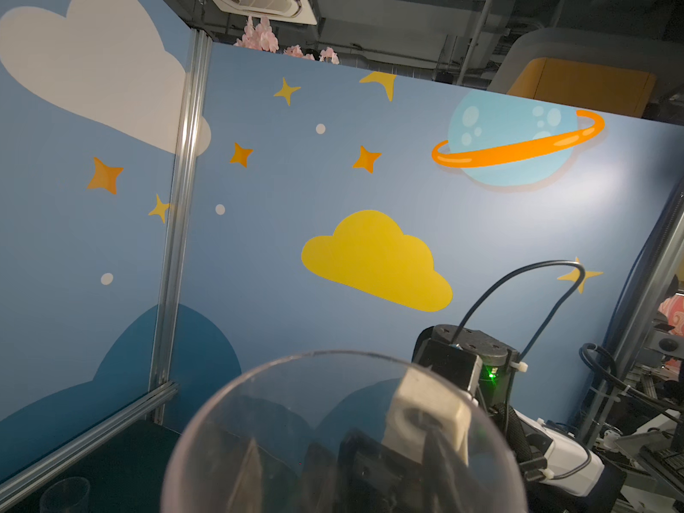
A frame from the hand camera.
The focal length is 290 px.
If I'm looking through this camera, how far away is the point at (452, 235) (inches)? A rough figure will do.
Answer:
That's 25in.
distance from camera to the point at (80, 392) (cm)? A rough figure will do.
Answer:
Somewhere near 57cm.
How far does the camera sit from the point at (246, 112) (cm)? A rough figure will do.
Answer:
Roughly 70cm.
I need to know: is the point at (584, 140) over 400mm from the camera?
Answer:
Yes
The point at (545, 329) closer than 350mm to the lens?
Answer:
No
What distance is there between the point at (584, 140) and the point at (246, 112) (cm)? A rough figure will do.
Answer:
Close to 71cm.
